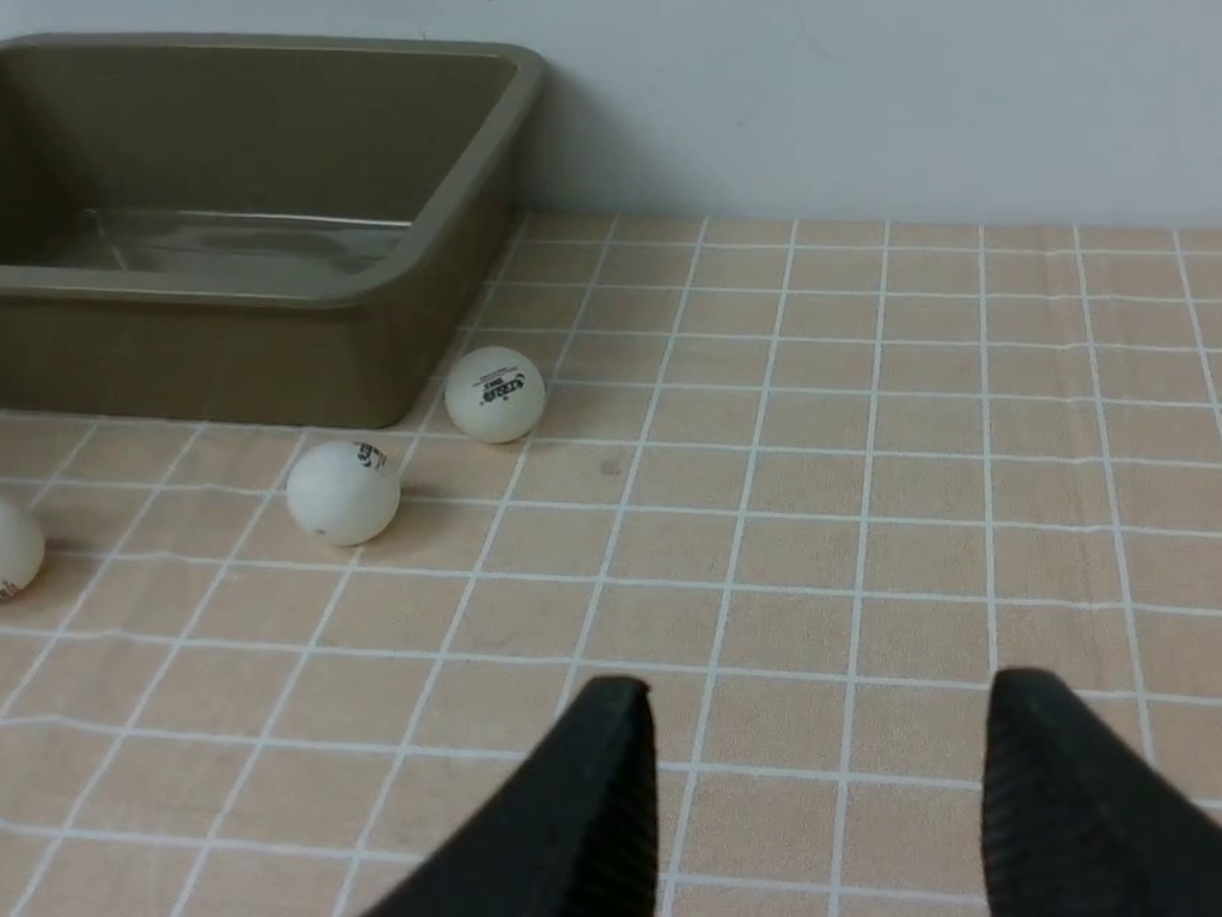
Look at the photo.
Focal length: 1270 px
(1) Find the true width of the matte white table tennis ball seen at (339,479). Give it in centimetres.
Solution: It measures about 4.0 centimetres.
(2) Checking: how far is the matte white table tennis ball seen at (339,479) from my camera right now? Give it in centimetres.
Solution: Its depth is about 47.0 centimetres.
